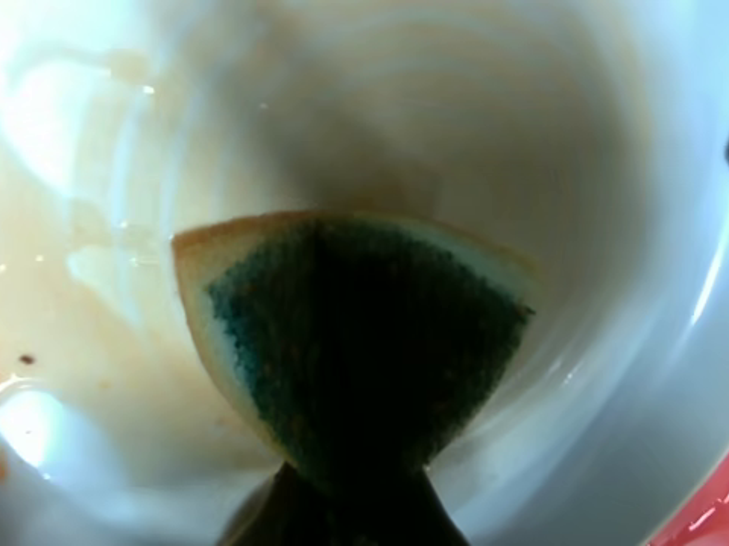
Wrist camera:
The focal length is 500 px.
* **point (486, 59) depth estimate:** 0.089 meters
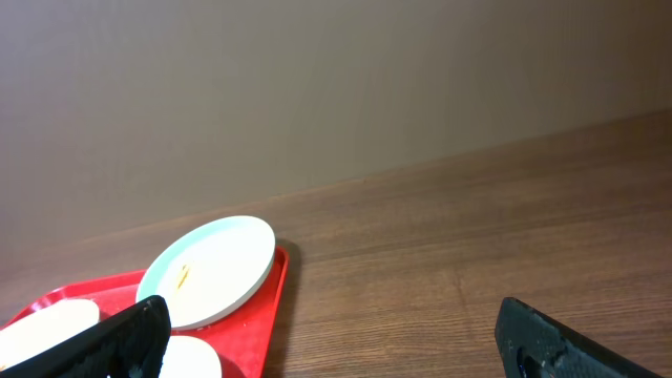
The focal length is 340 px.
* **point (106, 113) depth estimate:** 0.601 meters
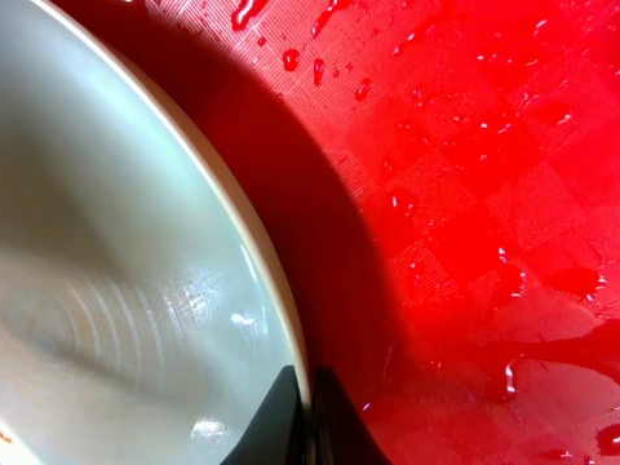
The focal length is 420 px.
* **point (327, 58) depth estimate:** 0.074 meters
